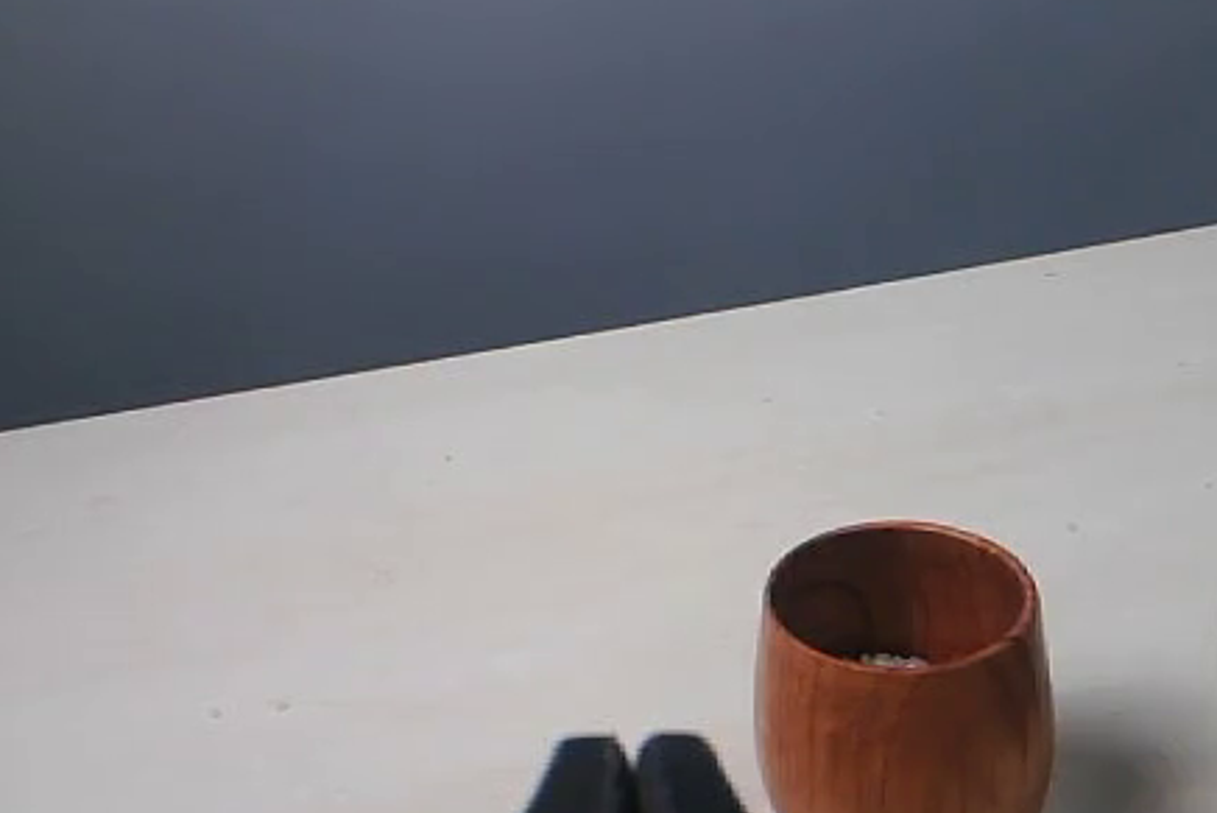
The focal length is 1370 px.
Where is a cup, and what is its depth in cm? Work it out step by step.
Position in the image: (900, 708)
Edges: (757, 708), (1050, 708)
Apparent size = 1050 - 757 = 293 px
Actual size ≈ 7.0 cm
Depth = focal length · actual size / apparent size = 1370 · 7.0 / 293 = 32.7 cm
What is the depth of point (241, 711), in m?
0.47
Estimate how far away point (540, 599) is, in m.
0.51
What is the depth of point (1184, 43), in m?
0.98
